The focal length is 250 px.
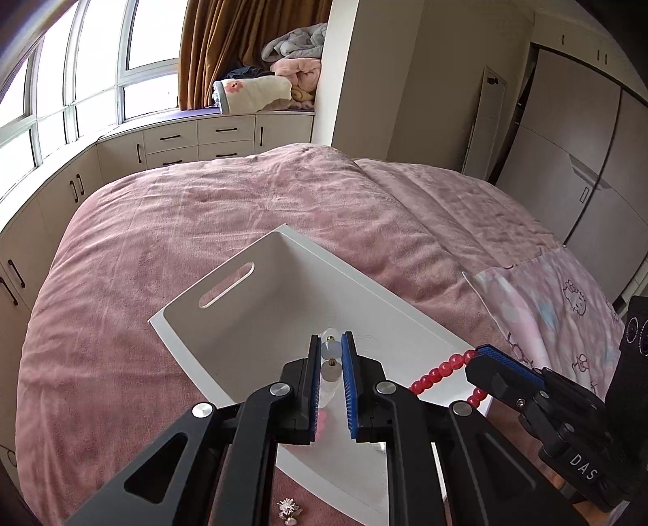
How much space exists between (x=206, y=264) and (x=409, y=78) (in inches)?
61.74

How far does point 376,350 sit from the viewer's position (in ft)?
0.94

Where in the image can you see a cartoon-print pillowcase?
(559,311)

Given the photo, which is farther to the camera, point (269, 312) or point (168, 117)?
point (168, 117)

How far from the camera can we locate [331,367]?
4.47 inches

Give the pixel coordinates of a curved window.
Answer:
(92, 64)

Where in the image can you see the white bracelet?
[330, 364]

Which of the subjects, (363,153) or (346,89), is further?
(363,153)

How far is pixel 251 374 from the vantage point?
10.33 inches

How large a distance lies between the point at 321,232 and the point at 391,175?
43.5 cm

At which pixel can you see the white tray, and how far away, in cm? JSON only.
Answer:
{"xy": [227, 323], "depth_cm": 28.6}

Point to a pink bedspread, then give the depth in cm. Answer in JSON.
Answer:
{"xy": [133, 250], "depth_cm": 33.8}

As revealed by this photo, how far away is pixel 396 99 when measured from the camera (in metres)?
1.11

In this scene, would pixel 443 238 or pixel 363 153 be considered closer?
pixel 443 238

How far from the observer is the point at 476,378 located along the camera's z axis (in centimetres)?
11.1

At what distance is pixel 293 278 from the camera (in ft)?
1.03

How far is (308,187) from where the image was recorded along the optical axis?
0.50 meters

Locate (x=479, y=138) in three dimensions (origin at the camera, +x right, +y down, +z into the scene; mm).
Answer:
(1267, -1162, 1528)

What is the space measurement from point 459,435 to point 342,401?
22.5cm

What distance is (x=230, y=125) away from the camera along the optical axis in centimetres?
120.3

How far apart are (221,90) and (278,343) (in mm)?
1493

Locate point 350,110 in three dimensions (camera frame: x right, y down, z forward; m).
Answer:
(0.128, -0.896, 1.094)
